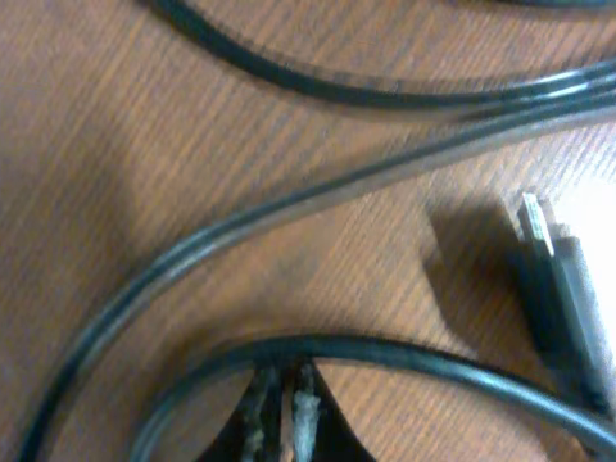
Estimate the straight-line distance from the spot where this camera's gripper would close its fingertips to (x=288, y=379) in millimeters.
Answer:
2

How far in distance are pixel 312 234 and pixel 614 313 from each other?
0.230ft

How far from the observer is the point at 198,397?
10.0 cm

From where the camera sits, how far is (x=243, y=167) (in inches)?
3.99

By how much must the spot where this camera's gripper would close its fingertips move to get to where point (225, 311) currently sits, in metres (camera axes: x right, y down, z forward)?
(-0.016, -0.015, 0.006)

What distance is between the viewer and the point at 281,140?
0.101 meters

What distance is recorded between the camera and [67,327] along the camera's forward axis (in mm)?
103

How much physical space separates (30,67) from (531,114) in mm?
126

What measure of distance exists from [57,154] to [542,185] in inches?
4.68

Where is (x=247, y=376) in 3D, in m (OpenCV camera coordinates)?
(-0.015, 0.035, 0.099)

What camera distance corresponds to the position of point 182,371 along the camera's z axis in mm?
101

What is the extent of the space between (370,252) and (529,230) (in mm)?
36

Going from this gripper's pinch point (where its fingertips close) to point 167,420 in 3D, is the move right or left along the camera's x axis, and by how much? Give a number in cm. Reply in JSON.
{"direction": "left", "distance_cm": 3.0}

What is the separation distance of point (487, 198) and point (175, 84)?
0.080m

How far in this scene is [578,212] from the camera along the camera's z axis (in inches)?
3.80

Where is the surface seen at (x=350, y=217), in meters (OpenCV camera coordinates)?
(0.010, -0.003, 0.100)

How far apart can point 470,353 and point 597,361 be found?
0.086 ft

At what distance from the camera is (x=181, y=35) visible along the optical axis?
103 millimetres

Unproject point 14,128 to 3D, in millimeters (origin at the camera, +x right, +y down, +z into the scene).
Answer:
(-77, -27, 105)

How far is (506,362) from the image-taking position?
97 millimetres

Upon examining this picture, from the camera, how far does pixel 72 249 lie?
4.07 inches
